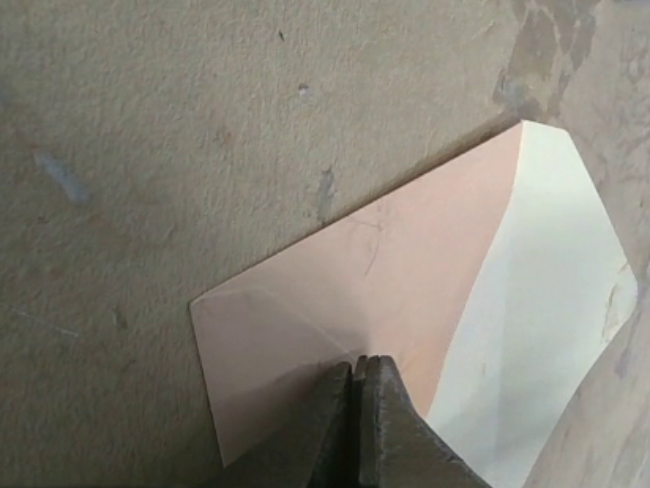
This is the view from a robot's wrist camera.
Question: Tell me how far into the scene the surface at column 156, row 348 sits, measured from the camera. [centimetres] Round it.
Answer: 11 cm

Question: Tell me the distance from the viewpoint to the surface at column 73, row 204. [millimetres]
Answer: 93 mm

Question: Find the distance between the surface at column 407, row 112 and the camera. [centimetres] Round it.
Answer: 15 cm

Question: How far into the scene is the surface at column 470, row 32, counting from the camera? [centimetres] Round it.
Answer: 16 cm

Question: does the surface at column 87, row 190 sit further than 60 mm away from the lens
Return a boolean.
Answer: True

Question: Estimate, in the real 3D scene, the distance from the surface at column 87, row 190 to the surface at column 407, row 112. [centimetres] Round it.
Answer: 8 cm

